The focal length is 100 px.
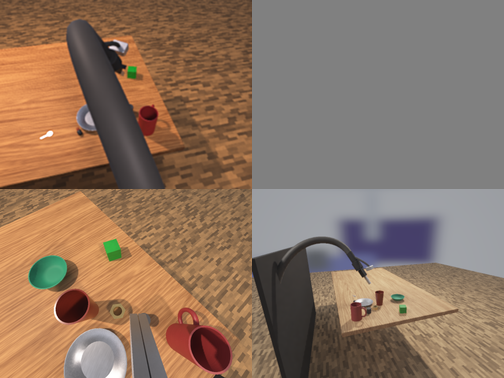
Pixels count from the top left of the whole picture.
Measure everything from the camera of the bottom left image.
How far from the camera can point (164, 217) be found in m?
1.343

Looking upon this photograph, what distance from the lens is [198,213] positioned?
136.1 cm

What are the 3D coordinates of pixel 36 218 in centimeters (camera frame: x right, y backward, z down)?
(-38.5, -42.2, -28.1)

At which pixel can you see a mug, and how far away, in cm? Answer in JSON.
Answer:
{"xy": [201, 344], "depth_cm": 22.4}

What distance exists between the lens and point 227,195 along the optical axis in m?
1.489

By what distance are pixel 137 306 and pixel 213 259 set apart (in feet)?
4.305

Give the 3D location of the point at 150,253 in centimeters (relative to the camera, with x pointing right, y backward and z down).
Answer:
(28.4, -114.5, -35.3)

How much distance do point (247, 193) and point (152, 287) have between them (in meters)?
2.552

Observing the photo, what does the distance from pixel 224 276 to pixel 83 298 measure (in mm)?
1402

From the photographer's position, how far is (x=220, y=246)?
3.843 feet

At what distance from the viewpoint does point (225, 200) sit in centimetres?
145.2

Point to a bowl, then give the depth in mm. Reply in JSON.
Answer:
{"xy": [47, 272], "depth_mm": 328}

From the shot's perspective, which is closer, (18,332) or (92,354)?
(92,354)

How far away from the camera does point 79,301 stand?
9.99 inches

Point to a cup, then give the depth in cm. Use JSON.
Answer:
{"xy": [74, 307], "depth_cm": 24.8}

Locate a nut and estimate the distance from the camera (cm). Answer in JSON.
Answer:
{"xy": [114, 307], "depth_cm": 27.1}

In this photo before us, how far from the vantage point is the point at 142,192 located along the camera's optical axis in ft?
5.049

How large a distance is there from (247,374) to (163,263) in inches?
44.00

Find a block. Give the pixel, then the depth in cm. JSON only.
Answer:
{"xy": [112, 249], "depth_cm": 30.7}

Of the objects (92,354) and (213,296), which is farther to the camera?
(213,296)

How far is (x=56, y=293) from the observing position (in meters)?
0.307

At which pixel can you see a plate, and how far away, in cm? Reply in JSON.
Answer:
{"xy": [96, 356], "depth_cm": 24.7}

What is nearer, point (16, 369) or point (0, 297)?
point (16, 369)
